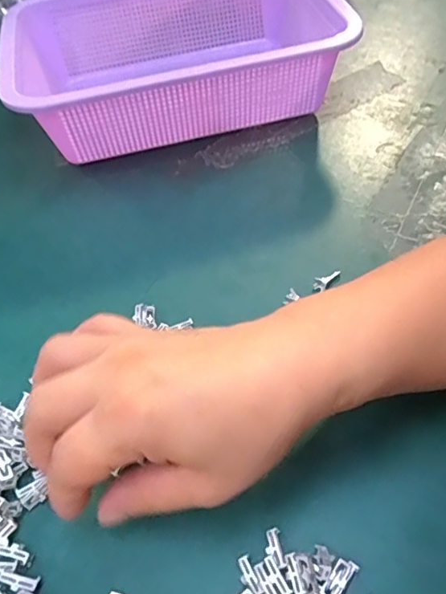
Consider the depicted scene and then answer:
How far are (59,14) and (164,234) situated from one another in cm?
25.1

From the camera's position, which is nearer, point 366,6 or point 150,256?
point 150,256

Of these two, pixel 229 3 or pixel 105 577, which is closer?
pixel 105 577

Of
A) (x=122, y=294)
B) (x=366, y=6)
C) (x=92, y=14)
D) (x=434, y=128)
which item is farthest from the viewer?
(x=366, y=6)

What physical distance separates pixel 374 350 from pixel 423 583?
0.10m

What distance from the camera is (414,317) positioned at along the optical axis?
0.22 meters

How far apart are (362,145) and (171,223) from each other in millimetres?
164

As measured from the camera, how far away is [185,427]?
0.614 ft

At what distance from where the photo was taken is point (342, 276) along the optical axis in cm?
32.8

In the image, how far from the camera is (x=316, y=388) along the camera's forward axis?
20.2 cm

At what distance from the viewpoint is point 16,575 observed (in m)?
0.23

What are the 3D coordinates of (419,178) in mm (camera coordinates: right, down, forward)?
(141, -85, 376)

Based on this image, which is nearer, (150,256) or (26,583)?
(26,583)

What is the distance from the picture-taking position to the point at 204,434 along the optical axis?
0.19 meters

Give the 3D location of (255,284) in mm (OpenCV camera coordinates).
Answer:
(21, -8, 329)

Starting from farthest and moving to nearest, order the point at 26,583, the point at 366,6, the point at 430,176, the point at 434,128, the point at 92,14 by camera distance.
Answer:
the point at 366,6
the point at 92,14
the point at 434,128
the point at 430,176
the point at 26,583

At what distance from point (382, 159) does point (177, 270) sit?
18.3 centimetres

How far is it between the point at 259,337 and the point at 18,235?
23.1 cm

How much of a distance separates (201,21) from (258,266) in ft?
0.95

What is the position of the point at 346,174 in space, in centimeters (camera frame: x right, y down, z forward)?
(9.2, -9.1, 39.1)

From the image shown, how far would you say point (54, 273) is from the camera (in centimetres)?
35.0

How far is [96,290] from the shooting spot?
33.8 centimetres

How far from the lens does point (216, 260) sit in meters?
0.34
